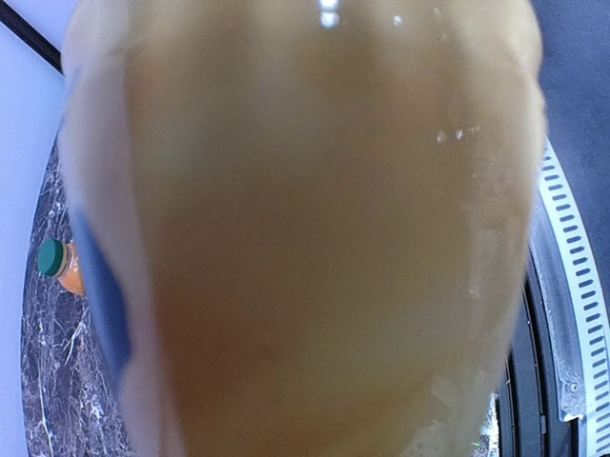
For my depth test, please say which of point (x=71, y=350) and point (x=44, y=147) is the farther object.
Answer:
Point (x=44, y=147)
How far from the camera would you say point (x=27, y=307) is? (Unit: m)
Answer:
Around 0.438 meters
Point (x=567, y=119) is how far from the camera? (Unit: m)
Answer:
Around 0.262 meters
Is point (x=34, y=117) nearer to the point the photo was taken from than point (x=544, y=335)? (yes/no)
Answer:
No
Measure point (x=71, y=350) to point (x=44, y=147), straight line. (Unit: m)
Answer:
Around 0.484 meters
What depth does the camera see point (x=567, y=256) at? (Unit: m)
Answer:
Around 0.229 meters
